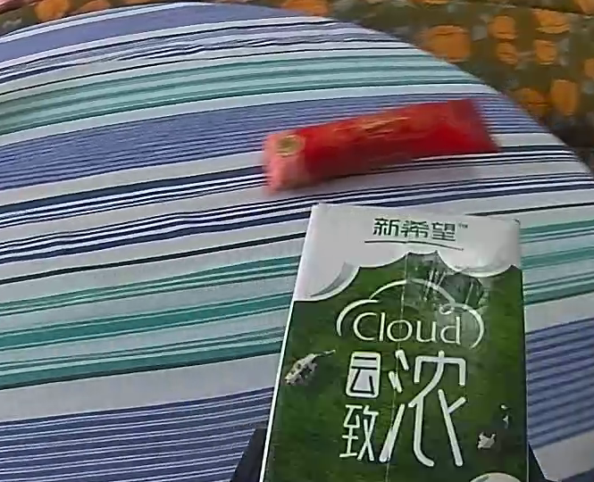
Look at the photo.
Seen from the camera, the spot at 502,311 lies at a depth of 10.9 cm.
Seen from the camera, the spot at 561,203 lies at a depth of 29.1 cm.
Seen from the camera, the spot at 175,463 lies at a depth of 18.0 cm.
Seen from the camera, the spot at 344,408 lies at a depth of 10.1 cm.
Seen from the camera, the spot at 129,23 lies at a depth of 45.5 cm.
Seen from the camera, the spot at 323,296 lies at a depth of 11.6 cm.
